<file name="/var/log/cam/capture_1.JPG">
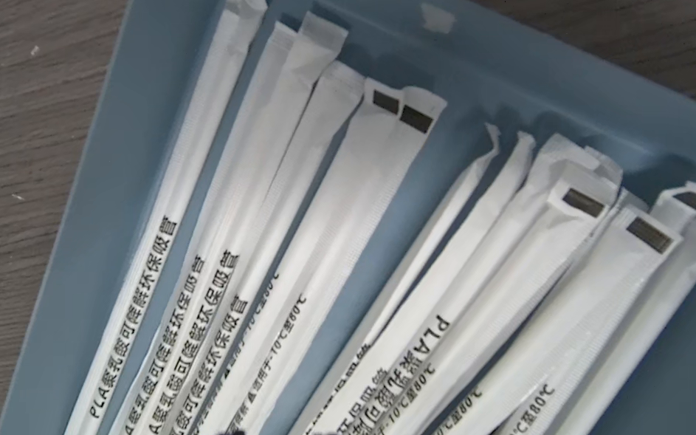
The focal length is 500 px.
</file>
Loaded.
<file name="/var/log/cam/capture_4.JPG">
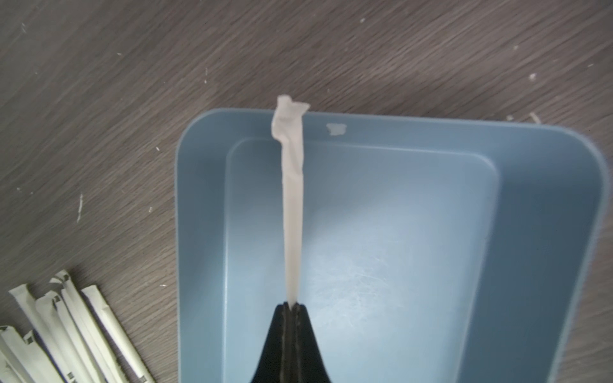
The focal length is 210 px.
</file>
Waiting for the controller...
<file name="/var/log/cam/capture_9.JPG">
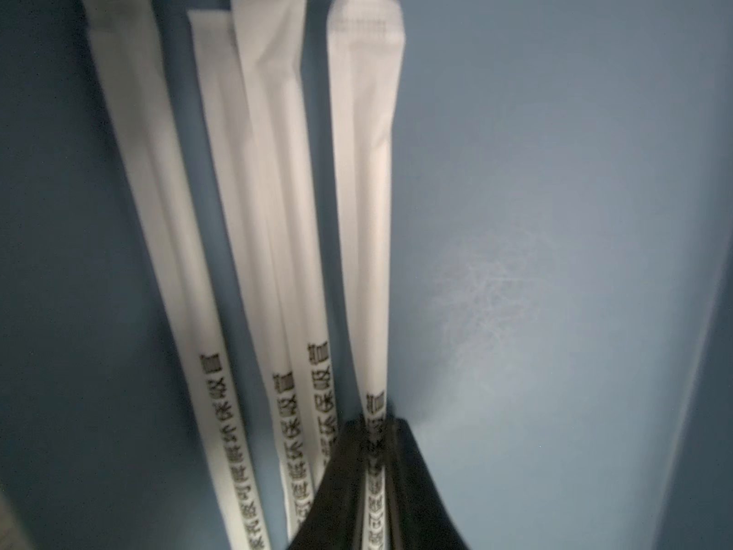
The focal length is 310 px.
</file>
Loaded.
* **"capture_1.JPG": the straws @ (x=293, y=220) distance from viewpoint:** 6.6 inches
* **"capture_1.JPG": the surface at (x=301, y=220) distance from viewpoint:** 6.7 inches
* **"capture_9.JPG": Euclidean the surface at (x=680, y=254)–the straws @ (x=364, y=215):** 3.6 inches
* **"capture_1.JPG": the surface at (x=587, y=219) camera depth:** 6.1 inches
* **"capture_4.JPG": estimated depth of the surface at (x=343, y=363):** 5.9 inches
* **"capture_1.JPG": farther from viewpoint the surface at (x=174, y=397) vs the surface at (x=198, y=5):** the surface at (x=174, y=397)
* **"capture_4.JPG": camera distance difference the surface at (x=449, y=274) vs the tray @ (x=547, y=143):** 1.7 inches
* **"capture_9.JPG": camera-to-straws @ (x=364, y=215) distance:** 2.9 inches
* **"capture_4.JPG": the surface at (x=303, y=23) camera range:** 4.9 inches
